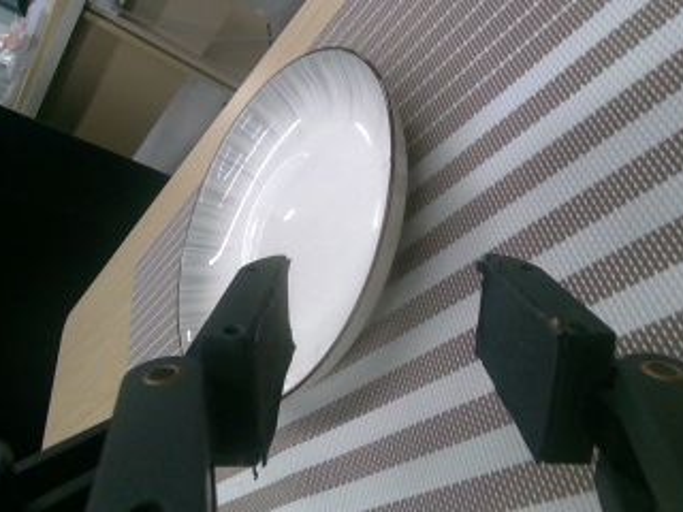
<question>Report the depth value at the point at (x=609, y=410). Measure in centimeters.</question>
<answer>6.6 cm</answer>
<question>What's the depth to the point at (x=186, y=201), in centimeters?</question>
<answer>41.4 cm</answer>
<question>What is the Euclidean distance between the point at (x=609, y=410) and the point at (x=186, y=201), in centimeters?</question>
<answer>39.7 cm</answer>
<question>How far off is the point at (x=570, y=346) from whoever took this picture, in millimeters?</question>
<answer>65 mm</answer>
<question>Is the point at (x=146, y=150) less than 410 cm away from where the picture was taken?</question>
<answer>yes</answer>
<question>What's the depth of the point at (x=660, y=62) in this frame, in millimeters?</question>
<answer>138 mm</answer>
